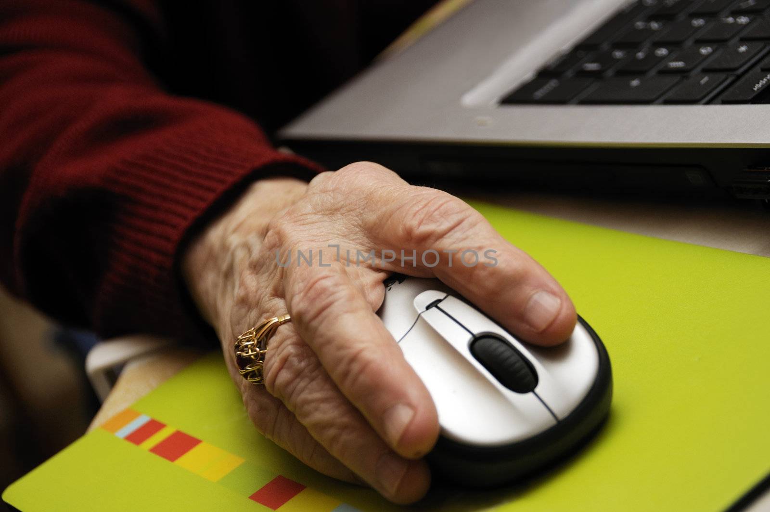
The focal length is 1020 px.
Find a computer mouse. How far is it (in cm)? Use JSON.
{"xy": [495, 386], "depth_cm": 27.1}
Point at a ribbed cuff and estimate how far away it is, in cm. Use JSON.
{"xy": [173, 220], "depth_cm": 39.9}
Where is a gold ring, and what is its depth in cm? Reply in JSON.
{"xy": [256, 347], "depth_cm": 32.1}
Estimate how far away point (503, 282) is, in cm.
28.2
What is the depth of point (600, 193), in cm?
38.5
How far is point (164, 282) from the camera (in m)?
0.40
